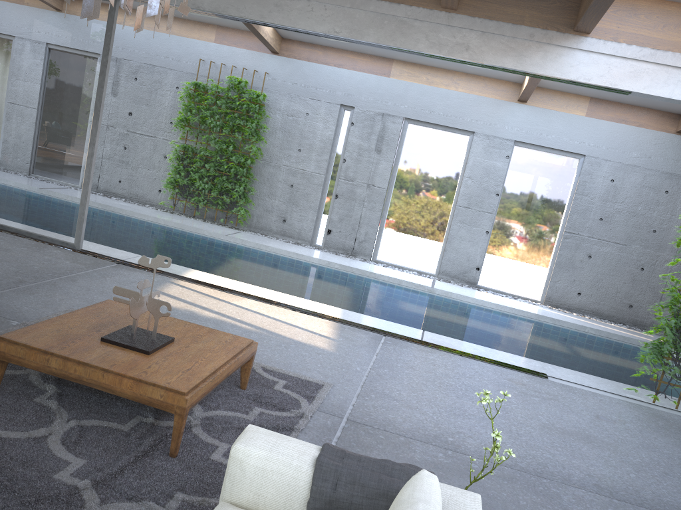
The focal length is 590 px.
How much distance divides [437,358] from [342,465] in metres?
3.48

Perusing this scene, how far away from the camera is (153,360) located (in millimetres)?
3171

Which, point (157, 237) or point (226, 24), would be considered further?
point (226, 24)

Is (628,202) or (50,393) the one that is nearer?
(50,393)

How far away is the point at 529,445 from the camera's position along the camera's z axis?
404 centimetres

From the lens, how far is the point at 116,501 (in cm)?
250

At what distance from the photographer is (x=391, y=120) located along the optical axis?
9798mm

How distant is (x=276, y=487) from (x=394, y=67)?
8670mm

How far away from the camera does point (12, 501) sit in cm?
234

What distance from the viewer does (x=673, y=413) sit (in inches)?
217

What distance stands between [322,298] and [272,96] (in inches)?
179

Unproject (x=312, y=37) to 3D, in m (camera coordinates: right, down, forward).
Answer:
(-0.45, -3.55, 9.61)

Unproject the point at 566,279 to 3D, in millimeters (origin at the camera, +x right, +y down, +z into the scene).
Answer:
(3659, 393, 9558)

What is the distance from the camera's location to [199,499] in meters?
2.63

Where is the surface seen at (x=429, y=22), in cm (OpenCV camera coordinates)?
(82, -214, 543)

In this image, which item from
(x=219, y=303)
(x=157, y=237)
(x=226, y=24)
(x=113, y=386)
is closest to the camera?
(x=113, y=386)

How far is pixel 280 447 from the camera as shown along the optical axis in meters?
2.22

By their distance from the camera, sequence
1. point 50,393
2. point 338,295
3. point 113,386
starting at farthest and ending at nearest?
point 338,295 → point 50,393 → point 113,386

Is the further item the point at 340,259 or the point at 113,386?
the point at 340,259

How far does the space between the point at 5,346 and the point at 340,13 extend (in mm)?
4132

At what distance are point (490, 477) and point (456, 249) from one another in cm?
663

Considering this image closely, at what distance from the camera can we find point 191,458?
2.94 m

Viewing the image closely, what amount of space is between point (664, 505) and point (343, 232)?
280 inches
